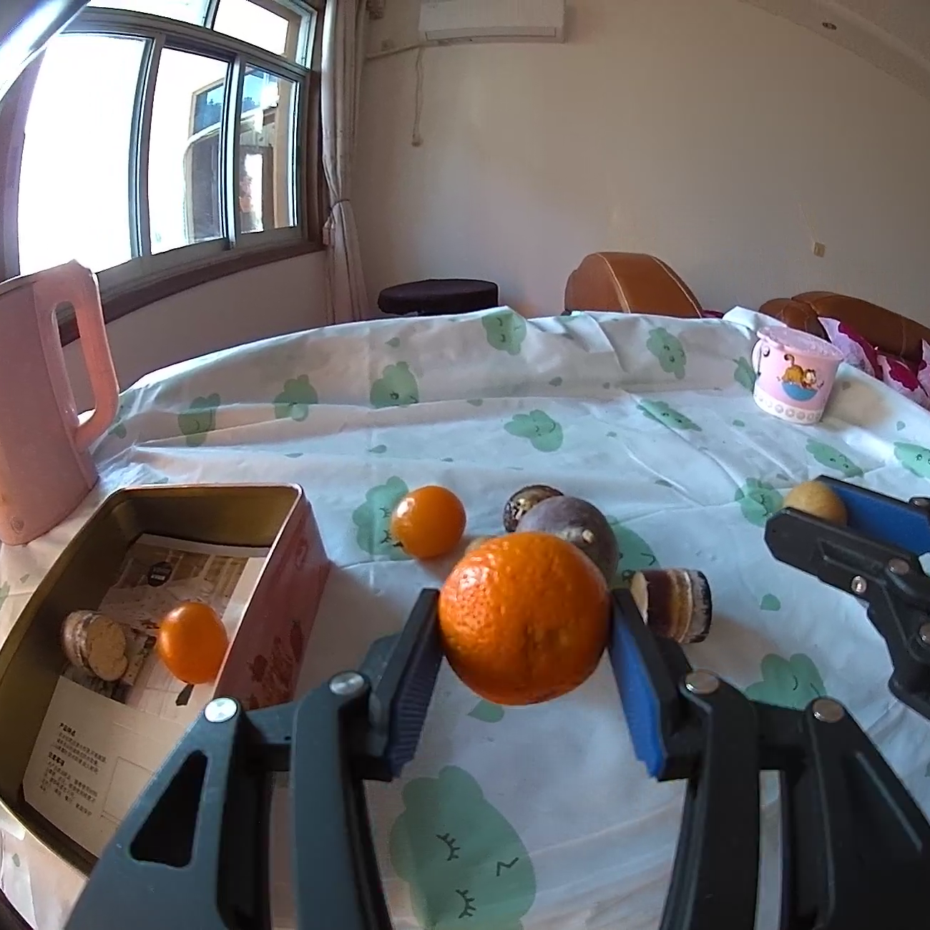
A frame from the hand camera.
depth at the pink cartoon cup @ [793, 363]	36 cm
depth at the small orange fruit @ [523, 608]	9 cm
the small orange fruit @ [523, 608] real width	4 cm
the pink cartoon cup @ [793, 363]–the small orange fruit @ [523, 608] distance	41 cm
